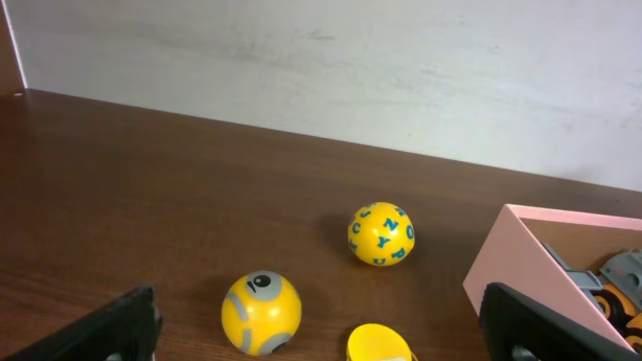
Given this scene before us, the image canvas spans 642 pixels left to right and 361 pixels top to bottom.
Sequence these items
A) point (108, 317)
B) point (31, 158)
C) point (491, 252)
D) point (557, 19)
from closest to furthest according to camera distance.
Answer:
point (108, 317)
point (491, 252)
point (31, 158)
point (557, 19)

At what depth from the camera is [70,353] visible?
6.3cm

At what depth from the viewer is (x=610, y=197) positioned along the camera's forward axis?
0.591m

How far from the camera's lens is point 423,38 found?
1.753 ft

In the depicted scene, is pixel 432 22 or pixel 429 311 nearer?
pixel 429 311

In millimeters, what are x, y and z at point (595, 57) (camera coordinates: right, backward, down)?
(435, -530, -195)

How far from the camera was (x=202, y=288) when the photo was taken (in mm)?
297

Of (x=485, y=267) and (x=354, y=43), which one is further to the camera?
(x=354, y=43)

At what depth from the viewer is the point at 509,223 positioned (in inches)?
11.25

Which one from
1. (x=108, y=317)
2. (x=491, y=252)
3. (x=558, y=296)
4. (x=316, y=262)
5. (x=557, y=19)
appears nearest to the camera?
(x=108, y=317)

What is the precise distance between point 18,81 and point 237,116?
1.278ft

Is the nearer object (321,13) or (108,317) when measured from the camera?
(108,317)

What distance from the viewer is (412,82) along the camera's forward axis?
56.7 cm

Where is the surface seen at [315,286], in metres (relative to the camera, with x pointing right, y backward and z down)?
(-0.005, -0.318, 0.099)

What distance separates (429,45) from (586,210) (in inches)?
14.25

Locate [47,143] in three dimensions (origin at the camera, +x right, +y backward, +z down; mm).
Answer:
(-376, -465, -50)

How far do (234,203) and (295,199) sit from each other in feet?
0.250

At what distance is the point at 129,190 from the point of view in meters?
0.402

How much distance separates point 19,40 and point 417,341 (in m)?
0.762

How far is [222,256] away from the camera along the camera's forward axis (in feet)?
1.090

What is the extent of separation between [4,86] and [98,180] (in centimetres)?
35.3

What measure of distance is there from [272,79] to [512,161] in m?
0.460

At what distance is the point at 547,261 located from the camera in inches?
9.44
